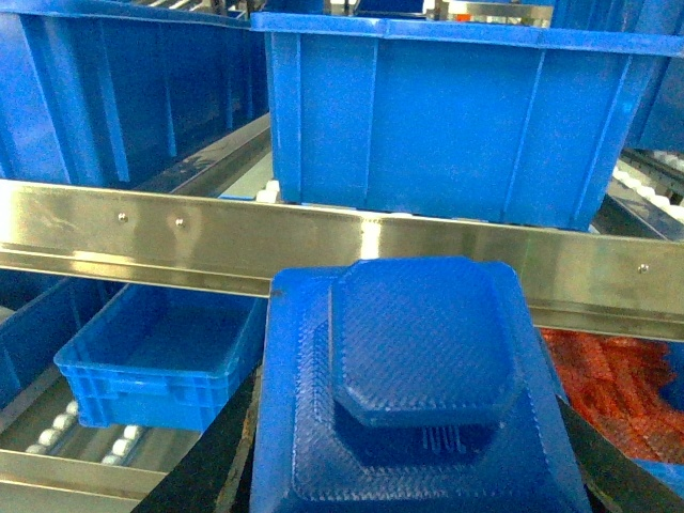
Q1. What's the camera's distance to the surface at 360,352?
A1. 6.3 centimetres.

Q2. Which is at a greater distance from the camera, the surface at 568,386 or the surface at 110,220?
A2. The surface at 568,386.

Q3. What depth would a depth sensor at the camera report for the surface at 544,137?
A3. 36.8 centimetres.

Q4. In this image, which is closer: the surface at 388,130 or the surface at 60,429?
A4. The surface at 388,130.

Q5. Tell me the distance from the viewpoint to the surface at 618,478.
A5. 6.2 centimetres.

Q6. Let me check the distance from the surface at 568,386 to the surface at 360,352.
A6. 90.9 centimetres.

